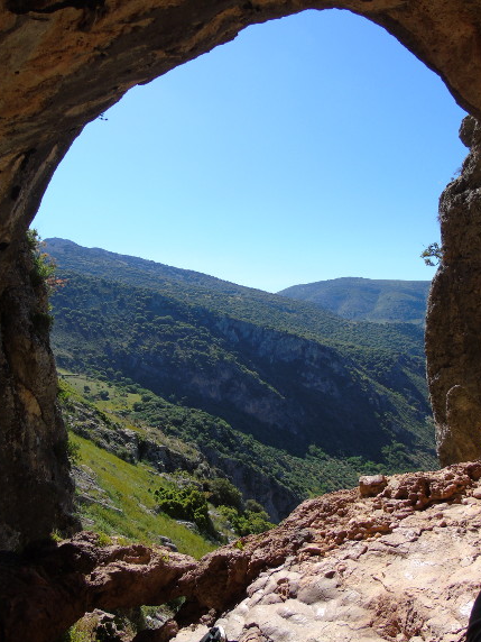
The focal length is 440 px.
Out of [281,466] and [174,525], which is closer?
[174,525]

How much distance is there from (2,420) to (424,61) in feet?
42.2

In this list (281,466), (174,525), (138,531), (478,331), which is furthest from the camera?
(281,466)

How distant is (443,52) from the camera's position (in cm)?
751

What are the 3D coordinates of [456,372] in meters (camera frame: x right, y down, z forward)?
(7.12, 1.68, 14.72)

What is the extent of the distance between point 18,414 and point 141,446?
103 ft

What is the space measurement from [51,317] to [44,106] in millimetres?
9191

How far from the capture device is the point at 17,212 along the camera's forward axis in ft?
28.9

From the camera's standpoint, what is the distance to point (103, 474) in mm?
26567

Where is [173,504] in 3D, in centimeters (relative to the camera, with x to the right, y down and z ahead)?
(-431, 1166, 2787)

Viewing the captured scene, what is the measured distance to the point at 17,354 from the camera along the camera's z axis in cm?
1275

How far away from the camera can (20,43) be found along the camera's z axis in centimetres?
550

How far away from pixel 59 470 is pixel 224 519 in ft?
71.4

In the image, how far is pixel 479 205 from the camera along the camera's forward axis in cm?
1405

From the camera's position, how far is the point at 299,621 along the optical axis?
5.67 meters

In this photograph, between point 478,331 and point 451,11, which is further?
point 478,331

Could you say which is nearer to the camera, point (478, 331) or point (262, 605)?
point (262, 605)

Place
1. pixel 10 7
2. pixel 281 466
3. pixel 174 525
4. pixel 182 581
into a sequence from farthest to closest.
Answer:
pixel 281 466, pixel 174 525, pixel 182 581, pixel 10 7

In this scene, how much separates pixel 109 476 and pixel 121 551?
64.2 feet

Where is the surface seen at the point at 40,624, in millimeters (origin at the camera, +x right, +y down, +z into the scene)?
(-3014, 4573, 6546)

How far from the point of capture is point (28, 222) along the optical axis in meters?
10.2

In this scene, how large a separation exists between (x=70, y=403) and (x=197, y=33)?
36816mm

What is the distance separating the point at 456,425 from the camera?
1423 centimetres
